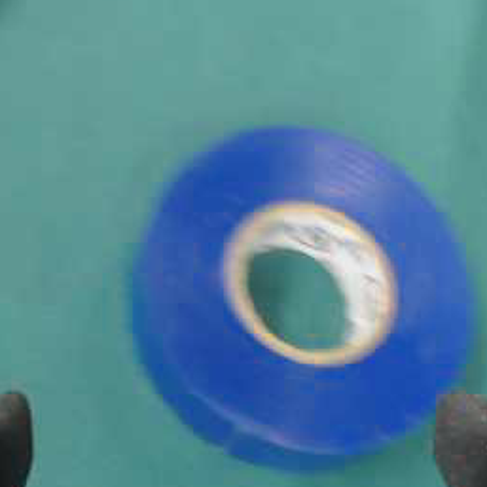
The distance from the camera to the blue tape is 25.4 cm.
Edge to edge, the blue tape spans 7.5 cm.
